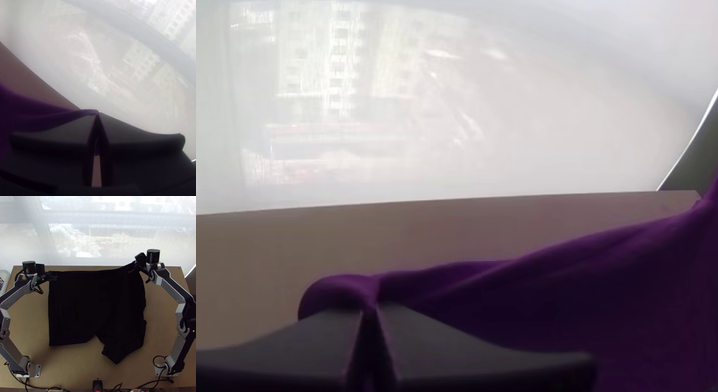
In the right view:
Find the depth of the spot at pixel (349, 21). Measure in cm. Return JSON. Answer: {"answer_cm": 36.0}
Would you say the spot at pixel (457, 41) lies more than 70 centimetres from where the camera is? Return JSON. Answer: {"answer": false}
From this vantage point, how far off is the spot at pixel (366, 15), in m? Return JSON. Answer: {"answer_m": 0.365}
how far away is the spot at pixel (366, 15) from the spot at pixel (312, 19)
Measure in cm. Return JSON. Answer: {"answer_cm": 6.9}
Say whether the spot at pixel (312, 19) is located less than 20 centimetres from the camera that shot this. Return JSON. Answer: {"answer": false}
